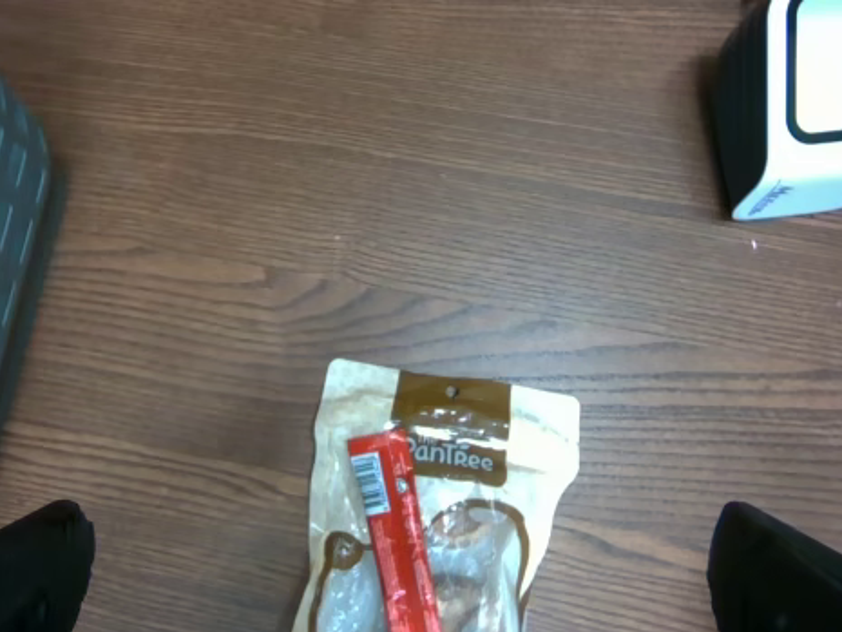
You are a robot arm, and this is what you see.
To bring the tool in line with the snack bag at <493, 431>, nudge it right.
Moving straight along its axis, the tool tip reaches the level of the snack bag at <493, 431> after 21 cm.
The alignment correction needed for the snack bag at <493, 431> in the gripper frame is 6 cm to the right and 13 cm down.
